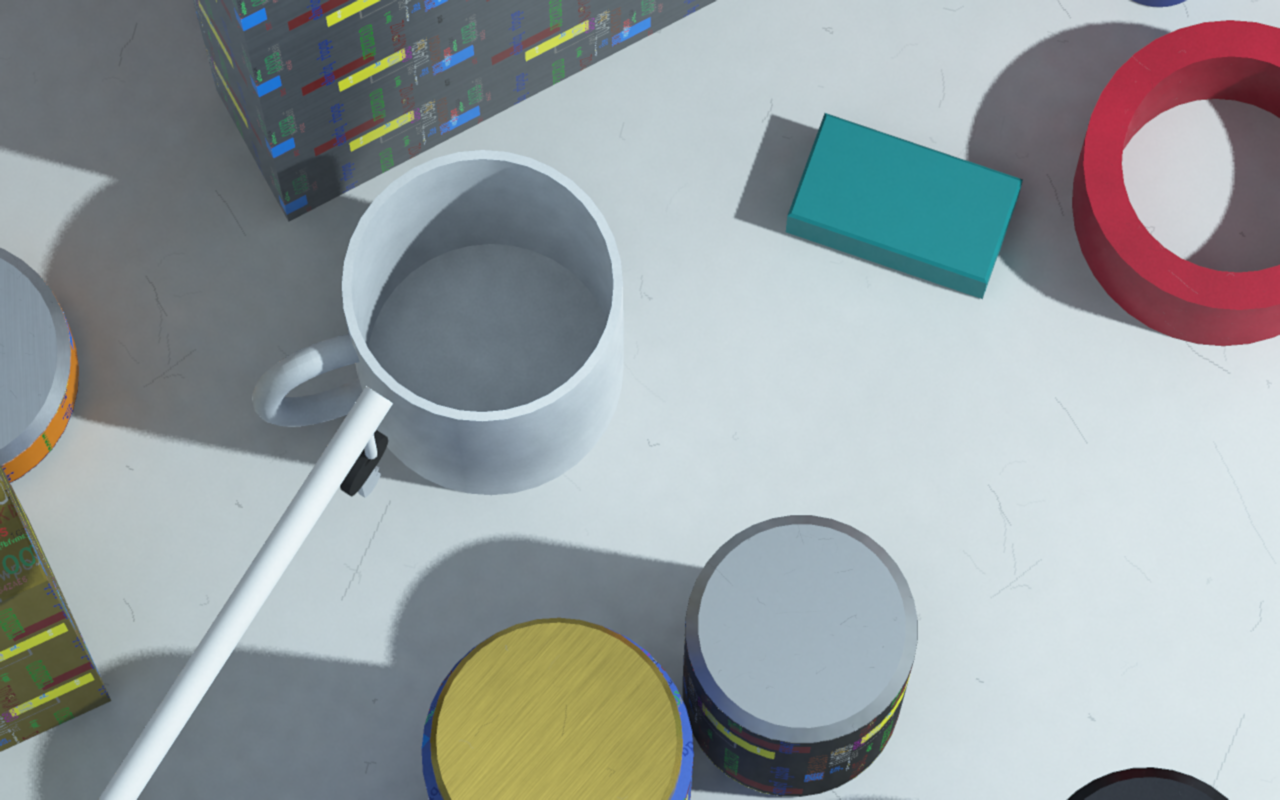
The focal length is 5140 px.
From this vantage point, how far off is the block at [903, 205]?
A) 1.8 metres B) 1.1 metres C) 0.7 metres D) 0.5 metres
A

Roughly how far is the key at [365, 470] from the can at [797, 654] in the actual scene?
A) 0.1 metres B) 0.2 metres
B

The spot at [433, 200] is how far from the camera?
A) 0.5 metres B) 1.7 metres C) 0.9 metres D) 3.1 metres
B

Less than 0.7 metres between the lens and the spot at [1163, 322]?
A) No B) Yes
A

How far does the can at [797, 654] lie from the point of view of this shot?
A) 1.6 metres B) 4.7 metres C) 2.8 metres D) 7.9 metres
A

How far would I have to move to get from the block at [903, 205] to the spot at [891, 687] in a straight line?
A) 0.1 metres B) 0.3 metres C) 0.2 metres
C

